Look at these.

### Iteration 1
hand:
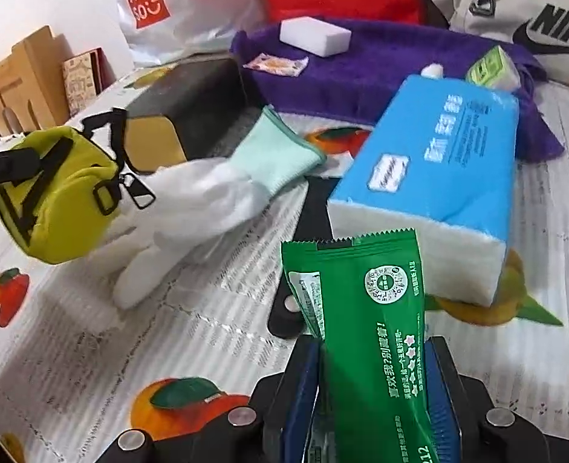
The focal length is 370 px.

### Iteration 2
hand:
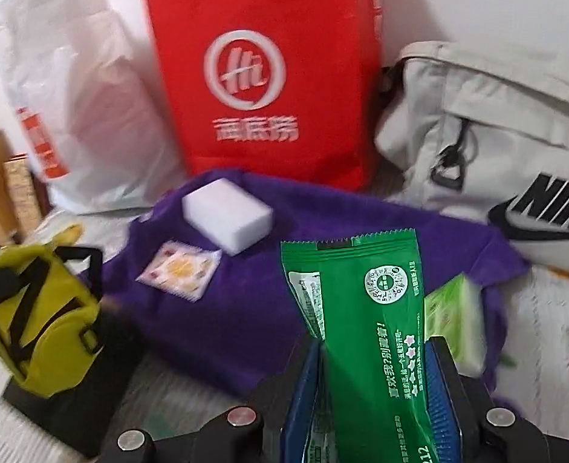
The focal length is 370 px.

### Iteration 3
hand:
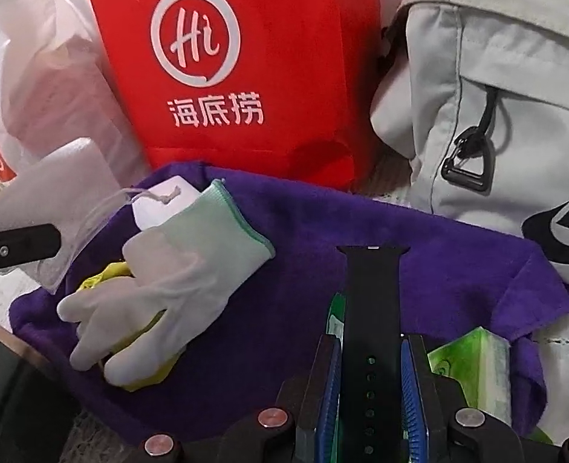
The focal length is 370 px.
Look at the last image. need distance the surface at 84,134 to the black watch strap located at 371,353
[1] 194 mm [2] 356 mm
2
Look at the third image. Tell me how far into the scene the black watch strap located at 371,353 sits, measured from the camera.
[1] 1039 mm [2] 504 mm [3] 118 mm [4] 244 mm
3
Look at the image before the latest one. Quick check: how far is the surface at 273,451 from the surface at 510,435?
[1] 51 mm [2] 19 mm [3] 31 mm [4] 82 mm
1
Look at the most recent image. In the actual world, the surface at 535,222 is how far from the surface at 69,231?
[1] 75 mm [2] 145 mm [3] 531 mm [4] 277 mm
4
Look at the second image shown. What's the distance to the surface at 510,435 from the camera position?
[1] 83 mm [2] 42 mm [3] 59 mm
3
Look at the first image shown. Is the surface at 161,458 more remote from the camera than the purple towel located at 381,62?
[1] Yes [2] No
2
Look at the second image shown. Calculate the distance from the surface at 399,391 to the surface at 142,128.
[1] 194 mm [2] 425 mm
2
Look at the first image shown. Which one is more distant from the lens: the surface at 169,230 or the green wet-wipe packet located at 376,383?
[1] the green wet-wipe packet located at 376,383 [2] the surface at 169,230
2
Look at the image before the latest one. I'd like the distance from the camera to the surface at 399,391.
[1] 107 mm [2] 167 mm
1
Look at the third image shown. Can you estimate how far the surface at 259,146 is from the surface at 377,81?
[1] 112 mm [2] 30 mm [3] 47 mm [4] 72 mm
1
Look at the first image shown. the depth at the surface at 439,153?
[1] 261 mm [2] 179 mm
2
